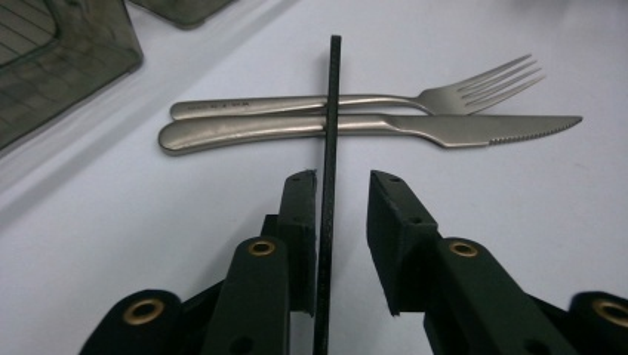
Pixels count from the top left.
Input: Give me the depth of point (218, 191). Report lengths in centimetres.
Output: 14.0 centimetres.
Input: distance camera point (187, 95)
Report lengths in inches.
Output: 6.7 inches.
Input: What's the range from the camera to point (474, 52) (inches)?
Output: 8.6 inches.
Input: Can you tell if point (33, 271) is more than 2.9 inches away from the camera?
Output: Yes.
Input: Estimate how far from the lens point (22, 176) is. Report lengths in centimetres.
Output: 13.5 centimetres.
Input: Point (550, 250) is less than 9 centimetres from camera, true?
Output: No.
